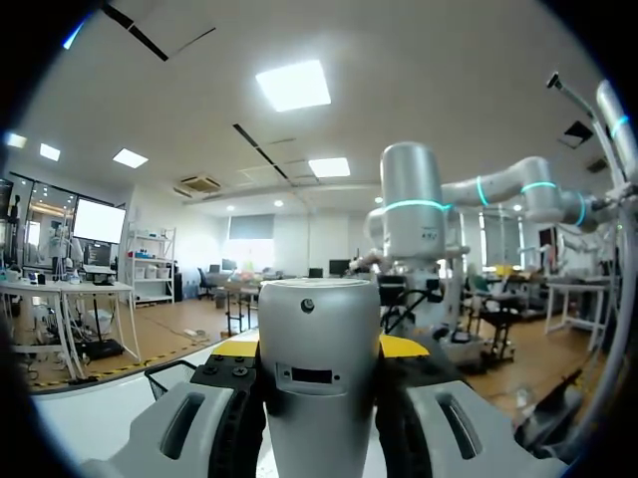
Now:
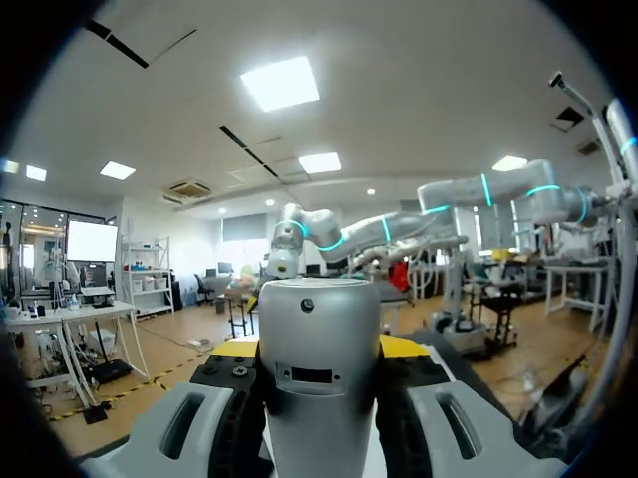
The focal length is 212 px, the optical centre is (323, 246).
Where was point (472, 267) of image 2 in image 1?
[473, 281]
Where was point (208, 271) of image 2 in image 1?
[212, 266]
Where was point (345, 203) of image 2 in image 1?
[352, 210]
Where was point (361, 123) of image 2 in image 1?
[371, 130]
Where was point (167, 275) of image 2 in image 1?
[171, 266]
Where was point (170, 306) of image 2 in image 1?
[171, 296]
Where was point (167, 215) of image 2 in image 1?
[176, 208]
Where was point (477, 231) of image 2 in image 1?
[482, 247]
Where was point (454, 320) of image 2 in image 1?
[450, 331]
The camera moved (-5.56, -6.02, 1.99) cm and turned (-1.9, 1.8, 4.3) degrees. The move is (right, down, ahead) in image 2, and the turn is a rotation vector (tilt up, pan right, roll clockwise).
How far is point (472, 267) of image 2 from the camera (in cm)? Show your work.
In image 1: (473, 281)
Lens distortion: too large to triangulate
Estimated depth ≈ 213.4 cm
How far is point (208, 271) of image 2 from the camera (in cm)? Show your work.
In image 1: (212, 266)
Lens distortion: too large to triangulate
Estimated depth ≈ 524.3 cm
